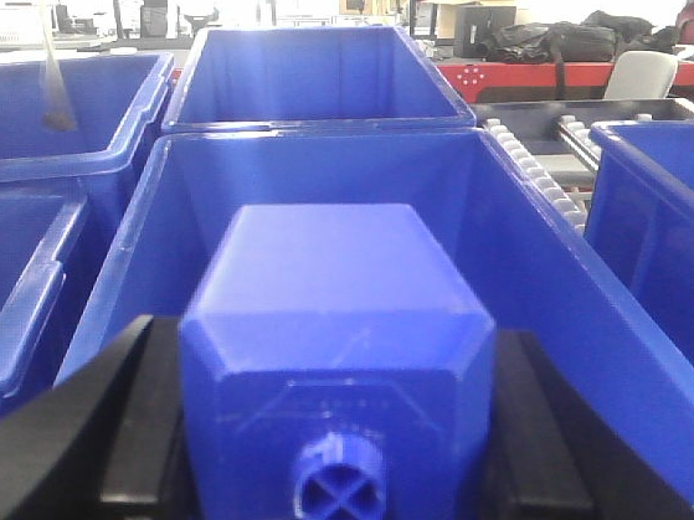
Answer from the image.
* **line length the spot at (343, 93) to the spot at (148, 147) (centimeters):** 53.5
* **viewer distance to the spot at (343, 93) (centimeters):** 108.2
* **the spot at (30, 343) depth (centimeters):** 37.1
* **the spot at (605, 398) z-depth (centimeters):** 41.9
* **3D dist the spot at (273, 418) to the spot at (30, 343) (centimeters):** 35.0
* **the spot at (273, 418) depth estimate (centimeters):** 7.6
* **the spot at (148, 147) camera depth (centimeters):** 61.9
